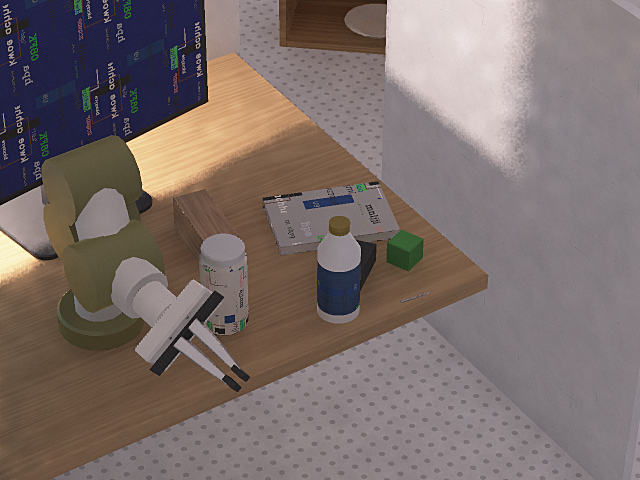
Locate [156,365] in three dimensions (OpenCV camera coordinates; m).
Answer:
(-0.208, 0.159, 2.331)

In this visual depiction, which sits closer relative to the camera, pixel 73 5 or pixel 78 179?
pixel 78 179

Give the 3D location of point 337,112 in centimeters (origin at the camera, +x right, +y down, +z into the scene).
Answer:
(4.0, -29.4, 423.5)

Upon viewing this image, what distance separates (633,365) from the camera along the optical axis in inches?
121.54

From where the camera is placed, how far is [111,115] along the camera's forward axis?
9.183ft

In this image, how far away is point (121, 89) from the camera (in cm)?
278.8

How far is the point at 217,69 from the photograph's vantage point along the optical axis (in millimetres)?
3151

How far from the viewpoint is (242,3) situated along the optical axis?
4612 millimetres

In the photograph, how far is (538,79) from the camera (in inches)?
119.56

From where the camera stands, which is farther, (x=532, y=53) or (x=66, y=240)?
(x=532, y=53)

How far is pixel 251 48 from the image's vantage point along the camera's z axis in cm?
444.8

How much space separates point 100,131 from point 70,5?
0.782 feet

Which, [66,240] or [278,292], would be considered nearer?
[66,240]

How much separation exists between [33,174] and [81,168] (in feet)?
1.145

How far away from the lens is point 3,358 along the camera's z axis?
2.569m

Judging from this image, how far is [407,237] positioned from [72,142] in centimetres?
52.5

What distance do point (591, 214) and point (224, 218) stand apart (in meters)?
0.670
